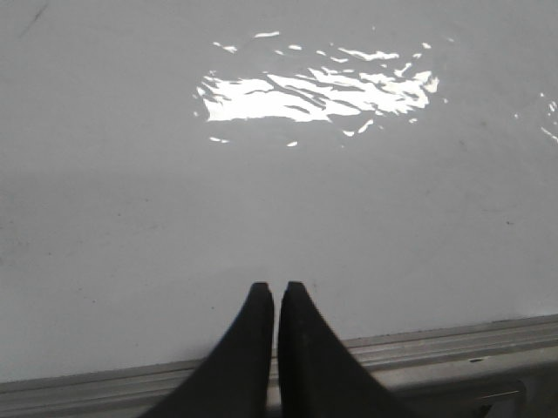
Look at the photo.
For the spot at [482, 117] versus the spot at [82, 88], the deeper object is the spot at [482, 117].
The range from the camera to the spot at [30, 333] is 5.9 inches.
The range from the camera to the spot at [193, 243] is 6.5 inches.
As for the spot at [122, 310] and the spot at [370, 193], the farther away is the spot at [370, 193].
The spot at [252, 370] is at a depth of 2.9 inches.
